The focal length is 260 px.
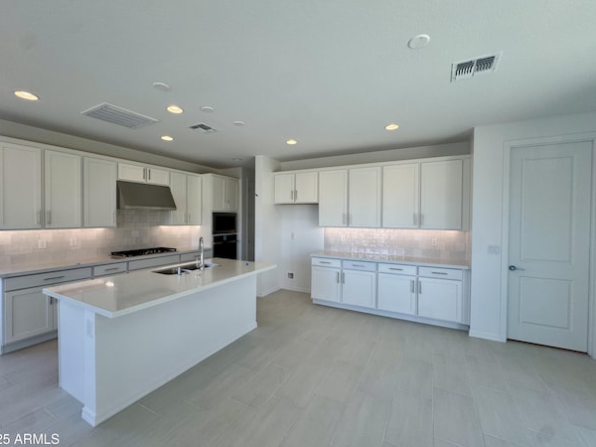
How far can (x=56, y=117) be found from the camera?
299 centimetres

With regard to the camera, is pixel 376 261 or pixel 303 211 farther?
pixel 303 211

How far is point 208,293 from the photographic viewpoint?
112 inches

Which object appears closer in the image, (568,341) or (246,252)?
(568,341)

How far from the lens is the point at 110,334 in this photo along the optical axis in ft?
6.50

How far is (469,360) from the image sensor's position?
9.22ft

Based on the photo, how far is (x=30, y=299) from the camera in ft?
9.65

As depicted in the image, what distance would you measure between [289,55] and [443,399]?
298 centimetres

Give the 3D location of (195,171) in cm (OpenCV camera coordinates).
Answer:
(-225, -114, 566)

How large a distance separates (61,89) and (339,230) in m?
4.07

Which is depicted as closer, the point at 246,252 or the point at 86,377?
the point at 86,377

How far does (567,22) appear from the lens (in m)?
1.51

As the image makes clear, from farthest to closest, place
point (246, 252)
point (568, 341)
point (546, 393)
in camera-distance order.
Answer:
point (246, 252) > point (568, 341) > point (546, 393)

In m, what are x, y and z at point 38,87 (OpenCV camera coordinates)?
(-2.31, -1.20, 2.29)

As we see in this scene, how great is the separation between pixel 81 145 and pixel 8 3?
2.94 m

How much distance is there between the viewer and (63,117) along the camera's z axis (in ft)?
9.81

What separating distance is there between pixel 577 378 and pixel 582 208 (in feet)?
5.84

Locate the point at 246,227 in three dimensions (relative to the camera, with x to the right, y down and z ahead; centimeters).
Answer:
(-122, 10, 616)

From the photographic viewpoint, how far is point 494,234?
3.26 metres

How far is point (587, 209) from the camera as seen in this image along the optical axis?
288 cm

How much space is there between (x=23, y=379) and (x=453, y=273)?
15.9 ft

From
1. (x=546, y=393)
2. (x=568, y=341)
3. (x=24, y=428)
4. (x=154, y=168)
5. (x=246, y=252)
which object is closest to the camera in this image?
(x=24, y=428)

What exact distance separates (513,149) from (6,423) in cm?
544
